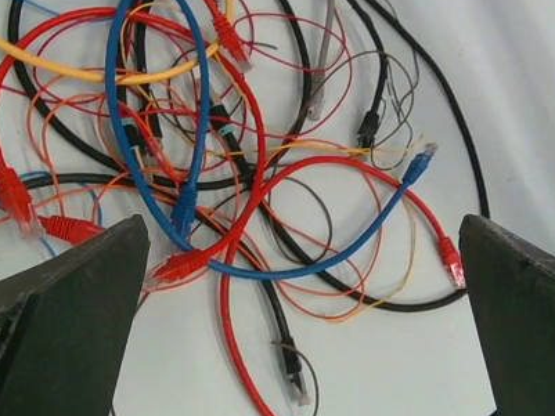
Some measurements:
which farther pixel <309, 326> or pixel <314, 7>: pixel <314, 7>
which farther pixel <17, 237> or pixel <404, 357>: pixel <404, 357>
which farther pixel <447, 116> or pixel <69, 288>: pixel <447, 116>
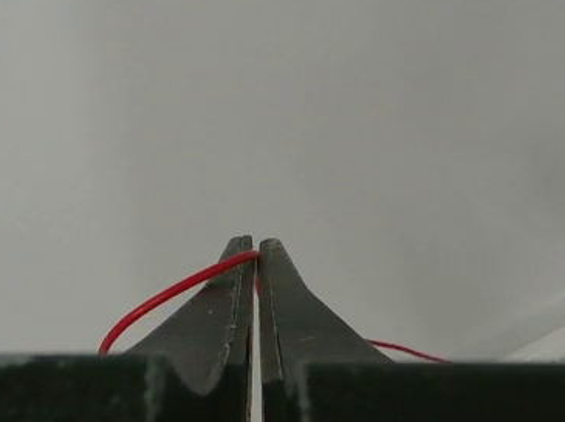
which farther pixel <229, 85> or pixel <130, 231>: pixel <130, 231>
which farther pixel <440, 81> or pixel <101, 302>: pixel <101, 302>
